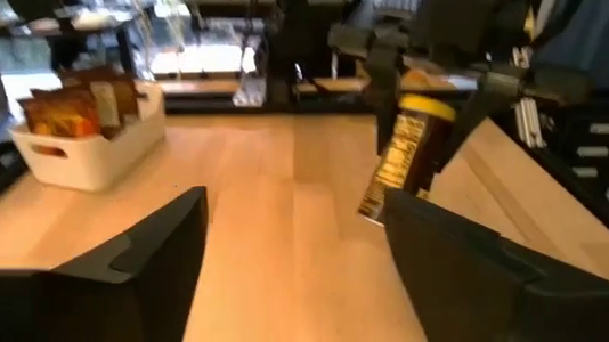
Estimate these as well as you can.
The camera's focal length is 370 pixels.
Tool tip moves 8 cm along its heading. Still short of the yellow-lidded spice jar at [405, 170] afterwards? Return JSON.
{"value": true}
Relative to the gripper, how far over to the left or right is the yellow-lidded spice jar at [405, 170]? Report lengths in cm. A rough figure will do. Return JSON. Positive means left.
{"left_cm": -11}
